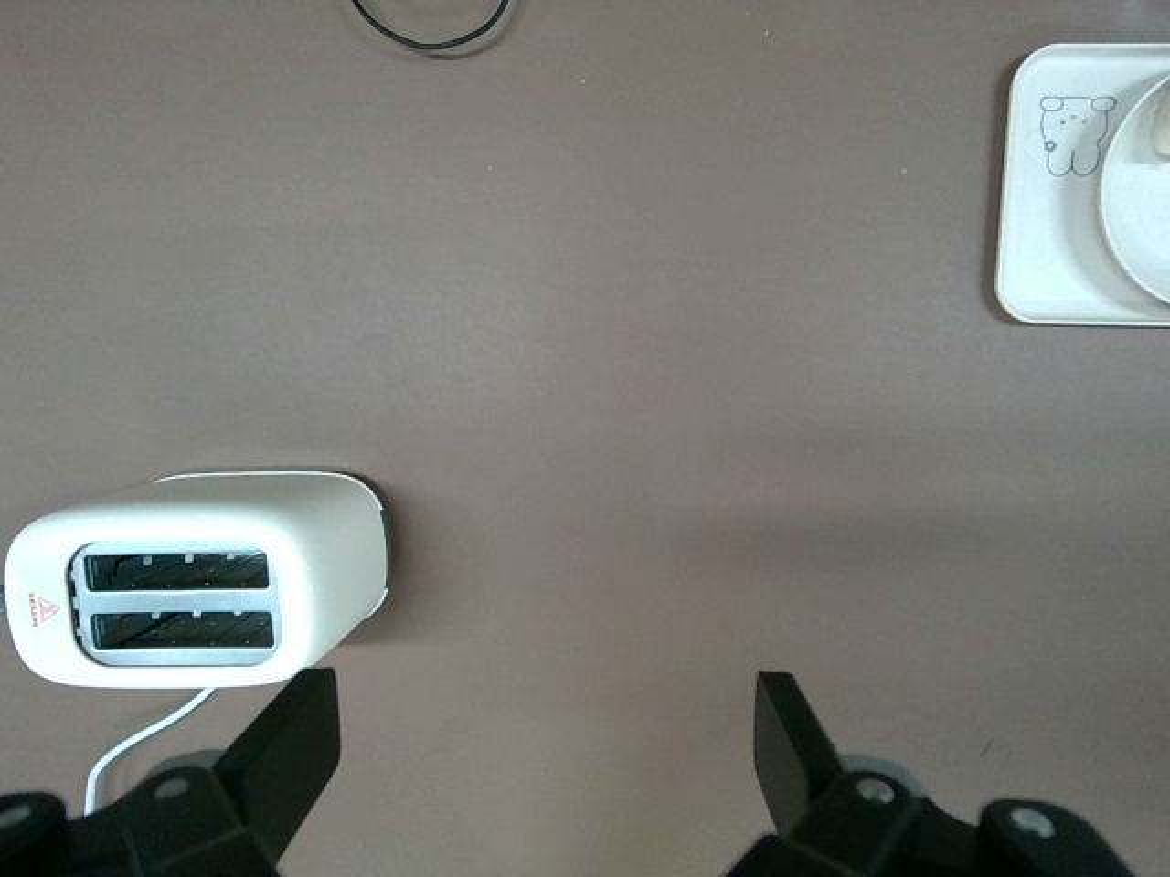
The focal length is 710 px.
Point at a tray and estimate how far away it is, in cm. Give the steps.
Pixel: (1057, 273)
Opposite edges: (1083, 44), (1083, 324)
Size in the image = 324 - 44 = 280 px
Physical size: about 22.1 cm
Distance from the camera = focal length * physical size / size in the image = 710 * 22.1 / 280 = 56.0 cm
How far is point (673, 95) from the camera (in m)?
0.583
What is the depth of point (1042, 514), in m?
0.607
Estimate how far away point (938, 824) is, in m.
0.106
